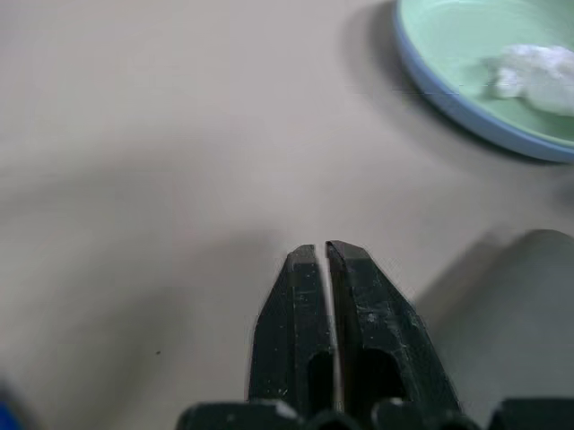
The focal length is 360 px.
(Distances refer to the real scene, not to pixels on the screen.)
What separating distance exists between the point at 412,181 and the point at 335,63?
96mm

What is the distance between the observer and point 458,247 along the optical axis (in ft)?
0.578

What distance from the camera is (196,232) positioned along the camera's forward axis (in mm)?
158

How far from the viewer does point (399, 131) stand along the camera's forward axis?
0.207 m

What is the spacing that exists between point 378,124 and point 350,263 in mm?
147

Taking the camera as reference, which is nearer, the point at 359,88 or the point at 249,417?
the point at 249,417

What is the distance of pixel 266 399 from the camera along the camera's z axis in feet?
0.187

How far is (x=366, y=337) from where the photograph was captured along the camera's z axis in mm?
64

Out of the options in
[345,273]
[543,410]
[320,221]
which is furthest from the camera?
[320,221]

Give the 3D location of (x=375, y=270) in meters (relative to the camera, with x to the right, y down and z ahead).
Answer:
(0.020, 0.012, 0.080)

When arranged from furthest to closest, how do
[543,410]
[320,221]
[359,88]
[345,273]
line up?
[359,88] → [320,221] → [345,273] → [543,410]

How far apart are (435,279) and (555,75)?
5.78 inches

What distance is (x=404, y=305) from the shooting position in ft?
0.232

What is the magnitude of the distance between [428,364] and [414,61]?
0.184 metres

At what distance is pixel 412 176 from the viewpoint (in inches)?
7.61

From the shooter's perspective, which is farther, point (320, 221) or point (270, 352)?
point (320, 221)

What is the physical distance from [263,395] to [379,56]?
0.771ft

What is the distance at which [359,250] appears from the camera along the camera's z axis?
9.0cm

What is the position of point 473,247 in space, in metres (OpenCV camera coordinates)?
(0.094, 0.016, 0.178)

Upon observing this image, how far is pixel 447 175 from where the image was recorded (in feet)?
0.646

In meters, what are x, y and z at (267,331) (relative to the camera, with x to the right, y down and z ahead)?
(-0.004, 0.022, 0.067)

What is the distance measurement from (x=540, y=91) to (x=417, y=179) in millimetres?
99

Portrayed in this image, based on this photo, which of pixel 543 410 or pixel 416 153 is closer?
pixel 543 410
